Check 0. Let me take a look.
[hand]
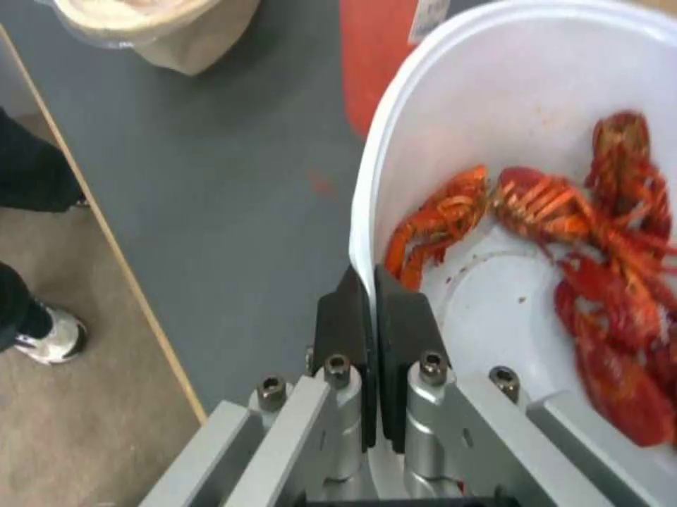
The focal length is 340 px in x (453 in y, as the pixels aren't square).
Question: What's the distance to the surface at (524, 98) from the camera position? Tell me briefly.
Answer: Close to 18.0 cm.

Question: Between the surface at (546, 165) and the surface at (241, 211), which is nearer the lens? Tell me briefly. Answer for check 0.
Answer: Looks like the surface at (546, 165).

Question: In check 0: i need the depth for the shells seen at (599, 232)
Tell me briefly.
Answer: 18.8 cm from the camera.

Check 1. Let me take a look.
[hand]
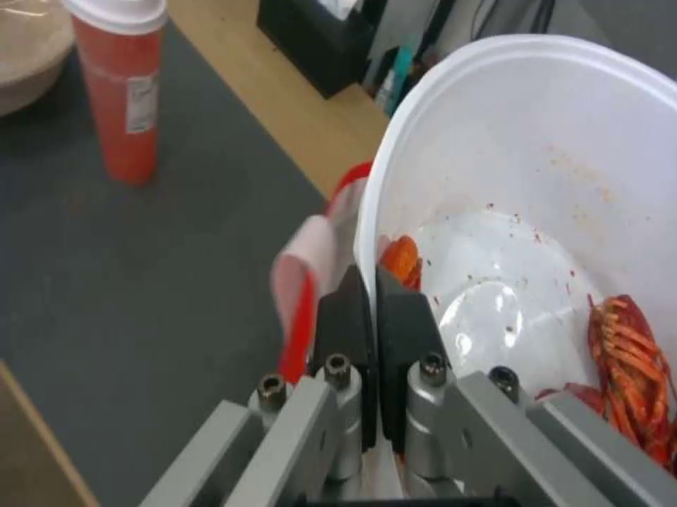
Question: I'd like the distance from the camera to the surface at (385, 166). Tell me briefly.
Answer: I'd say 13.7 cm.

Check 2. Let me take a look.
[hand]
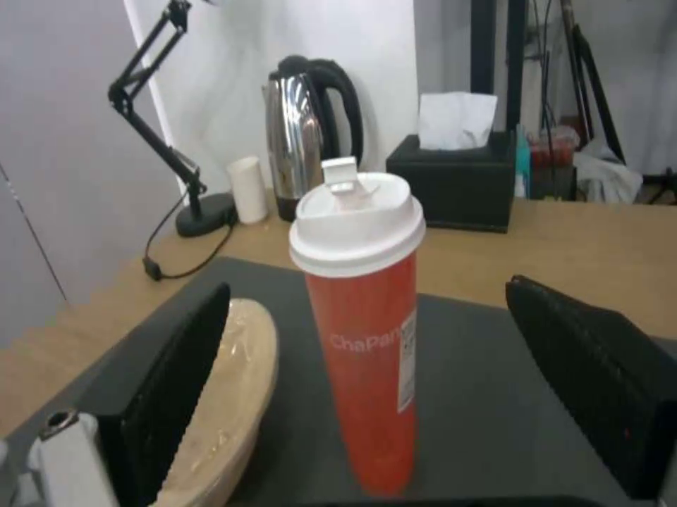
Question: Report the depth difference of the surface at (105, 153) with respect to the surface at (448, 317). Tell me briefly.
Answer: It's 58.5 cm deeper.

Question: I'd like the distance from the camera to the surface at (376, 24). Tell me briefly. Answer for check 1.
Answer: 81.8 cm.

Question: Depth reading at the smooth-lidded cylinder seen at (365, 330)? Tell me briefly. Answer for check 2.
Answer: It's 20.9 cm away.

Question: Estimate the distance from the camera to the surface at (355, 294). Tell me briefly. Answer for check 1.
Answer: Looks like 11.4 cm.

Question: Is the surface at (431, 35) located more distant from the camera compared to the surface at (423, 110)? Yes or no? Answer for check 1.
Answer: Yes

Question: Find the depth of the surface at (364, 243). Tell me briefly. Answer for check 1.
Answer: Maybe 12.7 cm.

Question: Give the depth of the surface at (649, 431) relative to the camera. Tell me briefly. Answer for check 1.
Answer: 17.6 cm, roughly.

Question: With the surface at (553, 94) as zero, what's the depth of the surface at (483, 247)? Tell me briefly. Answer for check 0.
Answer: 3.9 cm more distance.

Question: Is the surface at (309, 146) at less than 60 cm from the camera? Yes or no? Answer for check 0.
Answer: Yes

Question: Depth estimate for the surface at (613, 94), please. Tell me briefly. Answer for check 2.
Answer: It's about 206.8 cm away.

